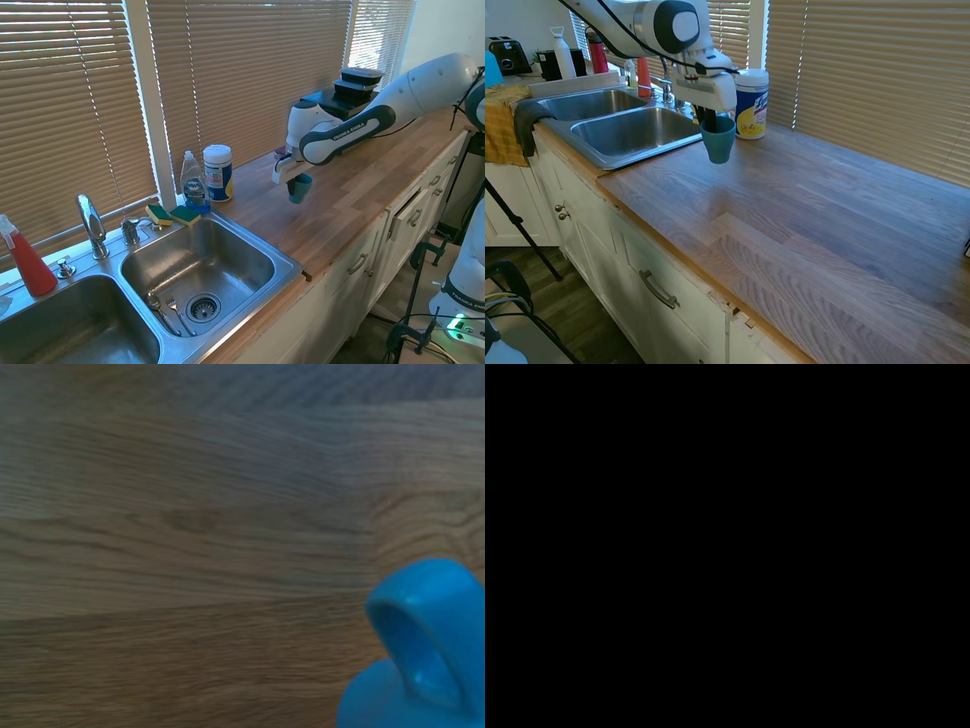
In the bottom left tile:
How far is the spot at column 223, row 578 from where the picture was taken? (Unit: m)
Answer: 0.244 meters
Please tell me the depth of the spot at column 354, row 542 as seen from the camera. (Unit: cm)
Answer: 25.1 centimeters
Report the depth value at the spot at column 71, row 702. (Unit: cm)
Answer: 23.2 centimeters
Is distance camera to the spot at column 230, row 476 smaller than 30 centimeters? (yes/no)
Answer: yes
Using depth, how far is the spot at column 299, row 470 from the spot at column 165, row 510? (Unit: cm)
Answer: 7.7 centimeters
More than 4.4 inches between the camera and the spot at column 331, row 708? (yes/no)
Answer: yes
